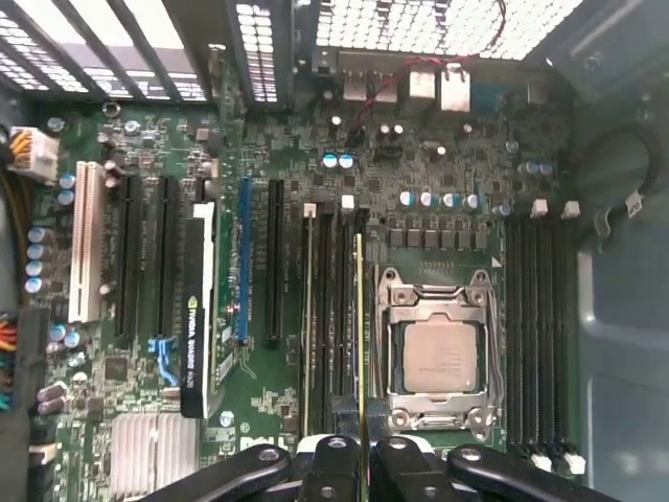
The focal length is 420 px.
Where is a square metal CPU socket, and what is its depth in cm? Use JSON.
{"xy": [440, 356], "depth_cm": 24.0}
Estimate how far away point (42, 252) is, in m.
0.22
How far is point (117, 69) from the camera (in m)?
0.20
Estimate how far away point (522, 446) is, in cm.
24.3
